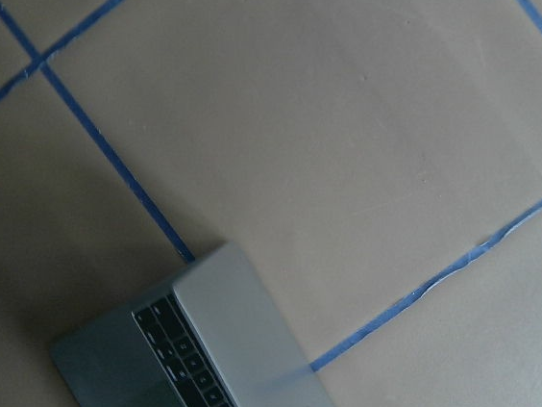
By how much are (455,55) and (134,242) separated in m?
0.35

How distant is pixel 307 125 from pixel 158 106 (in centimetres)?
14.5

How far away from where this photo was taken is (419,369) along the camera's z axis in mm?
428

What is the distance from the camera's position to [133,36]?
43.5cm

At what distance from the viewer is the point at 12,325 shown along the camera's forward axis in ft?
1.49

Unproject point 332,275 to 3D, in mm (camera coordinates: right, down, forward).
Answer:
(59, 70, 430)

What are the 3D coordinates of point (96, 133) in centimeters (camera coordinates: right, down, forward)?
(-17.0, -6.9, 44.1)

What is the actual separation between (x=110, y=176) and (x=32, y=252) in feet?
0.36

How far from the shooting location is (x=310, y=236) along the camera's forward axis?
1.413ft

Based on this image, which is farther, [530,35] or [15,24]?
[15,24]

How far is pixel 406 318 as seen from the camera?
0.43 metres

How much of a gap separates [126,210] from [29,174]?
4.08 inches

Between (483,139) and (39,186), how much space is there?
1.416 ft

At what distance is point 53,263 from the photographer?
44.9 cm

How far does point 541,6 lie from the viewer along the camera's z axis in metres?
0.41

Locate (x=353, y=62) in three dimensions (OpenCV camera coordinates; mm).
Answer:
(78, -134, 422)

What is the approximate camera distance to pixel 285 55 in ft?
1.40

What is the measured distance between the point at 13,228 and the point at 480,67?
0.48 meters

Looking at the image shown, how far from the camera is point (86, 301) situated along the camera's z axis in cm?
44.8
